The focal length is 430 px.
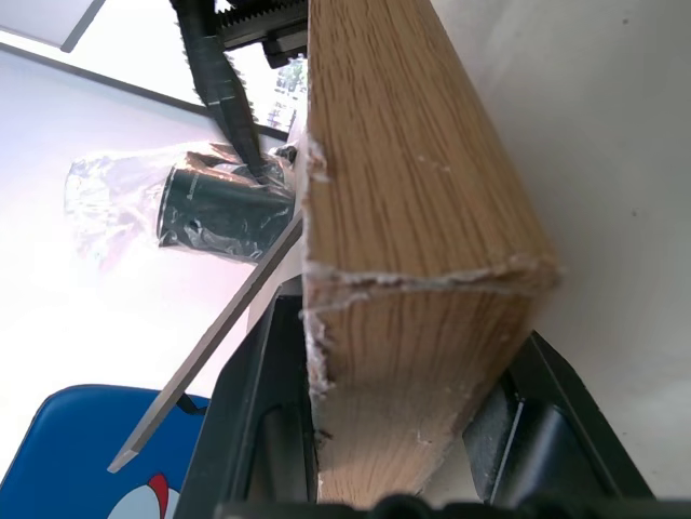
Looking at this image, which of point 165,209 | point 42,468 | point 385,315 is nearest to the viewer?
point 385,315

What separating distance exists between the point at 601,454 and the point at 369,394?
0.112ft

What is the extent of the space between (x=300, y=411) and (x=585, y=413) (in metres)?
0.04

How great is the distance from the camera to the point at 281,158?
49.8cm

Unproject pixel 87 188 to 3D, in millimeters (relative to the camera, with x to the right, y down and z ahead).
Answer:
(-256, -72, 419)

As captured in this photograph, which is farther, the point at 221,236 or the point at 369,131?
the point at 221,236

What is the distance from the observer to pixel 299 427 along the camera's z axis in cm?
6.2

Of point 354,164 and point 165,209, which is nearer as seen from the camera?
point 354,164

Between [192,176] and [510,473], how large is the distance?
0.42m

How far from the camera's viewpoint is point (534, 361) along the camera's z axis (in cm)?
7.0

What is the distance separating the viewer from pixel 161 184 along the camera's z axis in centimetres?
43.2

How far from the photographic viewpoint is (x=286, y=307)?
0.248 feet

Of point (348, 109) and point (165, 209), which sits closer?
point (348, 109)

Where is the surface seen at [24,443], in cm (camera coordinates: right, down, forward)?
(-19.4, 11.1, 25.4)

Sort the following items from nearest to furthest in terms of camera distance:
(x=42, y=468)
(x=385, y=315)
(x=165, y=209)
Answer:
(x=385, y=315) → (x=42, y=468) → (x=165, y=209)

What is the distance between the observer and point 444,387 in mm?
65

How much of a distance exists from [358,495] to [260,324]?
0.191 feet

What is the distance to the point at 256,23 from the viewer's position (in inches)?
5.88

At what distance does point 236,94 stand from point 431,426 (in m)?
0.11

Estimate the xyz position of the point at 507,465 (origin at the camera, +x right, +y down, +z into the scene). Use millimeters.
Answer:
(26, 33, 67)

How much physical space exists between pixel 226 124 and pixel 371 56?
74 mm

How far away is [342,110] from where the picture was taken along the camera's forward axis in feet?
0.22

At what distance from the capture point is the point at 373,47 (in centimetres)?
8.3
